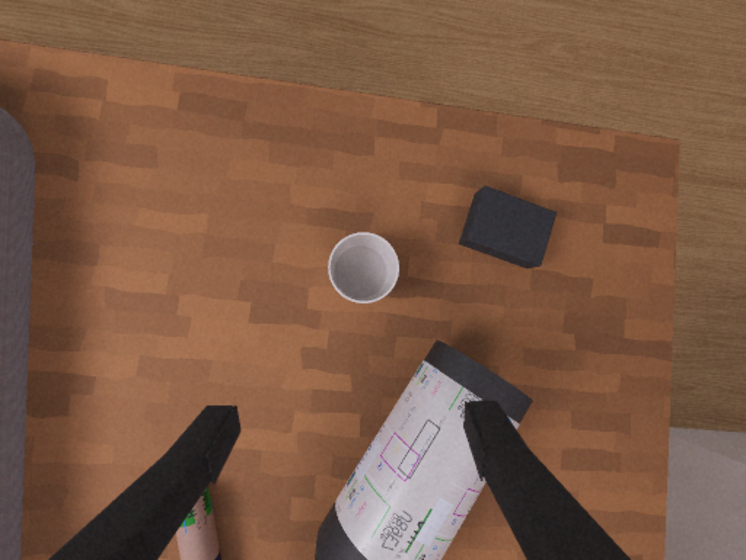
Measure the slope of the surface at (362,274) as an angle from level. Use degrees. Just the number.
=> 0
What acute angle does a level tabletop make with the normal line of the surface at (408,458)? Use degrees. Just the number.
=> 51
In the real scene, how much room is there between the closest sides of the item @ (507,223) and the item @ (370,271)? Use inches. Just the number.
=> 2
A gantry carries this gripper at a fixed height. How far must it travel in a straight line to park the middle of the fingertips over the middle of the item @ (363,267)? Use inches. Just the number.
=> 2
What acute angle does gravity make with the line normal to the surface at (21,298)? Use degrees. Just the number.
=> 90
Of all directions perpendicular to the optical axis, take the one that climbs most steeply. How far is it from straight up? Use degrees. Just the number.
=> 84
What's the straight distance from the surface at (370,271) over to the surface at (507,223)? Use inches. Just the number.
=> 4
